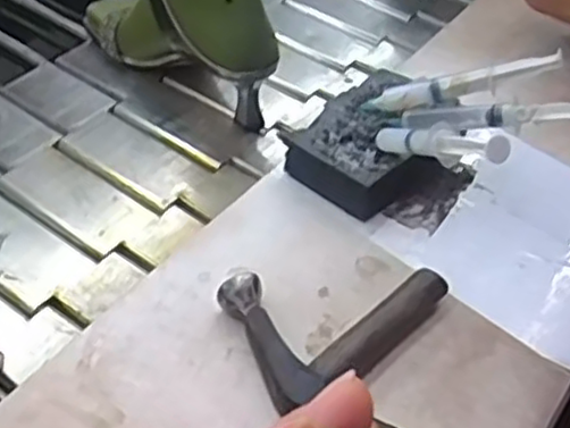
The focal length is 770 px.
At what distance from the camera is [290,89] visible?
0.732 meters

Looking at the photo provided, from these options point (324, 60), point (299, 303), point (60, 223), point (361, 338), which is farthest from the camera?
point (324, 60)

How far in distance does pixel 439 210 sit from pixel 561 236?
0.290 feet

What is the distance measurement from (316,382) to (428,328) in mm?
91

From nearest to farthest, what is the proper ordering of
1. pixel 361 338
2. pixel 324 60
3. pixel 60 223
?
pixel 361 338
pixel 60 223
pixel 324 60

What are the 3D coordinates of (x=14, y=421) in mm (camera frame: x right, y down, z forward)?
(-143, 110, 416)

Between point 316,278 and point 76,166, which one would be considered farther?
point 76,166

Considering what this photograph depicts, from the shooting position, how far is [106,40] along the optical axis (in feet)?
2.433

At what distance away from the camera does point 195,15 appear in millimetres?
622

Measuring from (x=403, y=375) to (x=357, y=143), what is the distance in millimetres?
177

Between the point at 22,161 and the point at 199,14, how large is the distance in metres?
0.189

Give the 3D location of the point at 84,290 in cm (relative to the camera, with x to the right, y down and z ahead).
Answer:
(-14.1, 5.4, 55.0)

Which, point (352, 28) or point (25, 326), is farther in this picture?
point (352, 28)

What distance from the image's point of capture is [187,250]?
0.504m

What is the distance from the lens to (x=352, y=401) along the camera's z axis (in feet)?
0.566

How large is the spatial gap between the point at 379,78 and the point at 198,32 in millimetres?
155

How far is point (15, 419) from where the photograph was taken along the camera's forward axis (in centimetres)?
41.6

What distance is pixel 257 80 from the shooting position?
25.36 inches

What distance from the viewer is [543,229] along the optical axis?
54.4 cm

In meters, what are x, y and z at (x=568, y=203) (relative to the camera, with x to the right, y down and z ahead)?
(0.211, -0.008, 0.562)

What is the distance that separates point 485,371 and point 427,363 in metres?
0.035

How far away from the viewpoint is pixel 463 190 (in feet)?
1.843

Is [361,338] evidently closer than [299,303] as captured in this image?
Yes
